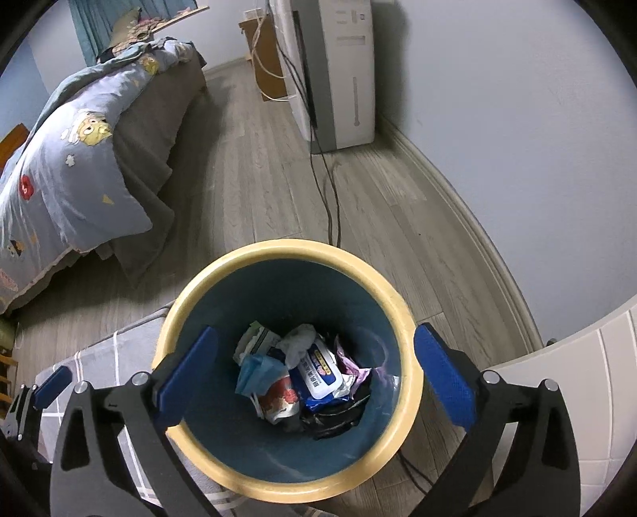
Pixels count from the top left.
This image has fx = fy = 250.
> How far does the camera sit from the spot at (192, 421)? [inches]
7.4 in
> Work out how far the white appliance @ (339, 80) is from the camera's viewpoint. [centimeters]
55.6 cm
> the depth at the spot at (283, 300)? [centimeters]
32.5 cm
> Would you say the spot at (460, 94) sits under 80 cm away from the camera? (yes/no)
yes
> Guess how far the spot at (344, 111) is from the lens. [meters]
0.648 m
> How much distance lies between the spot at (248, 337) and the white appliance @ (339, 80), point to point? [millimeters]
682 mm
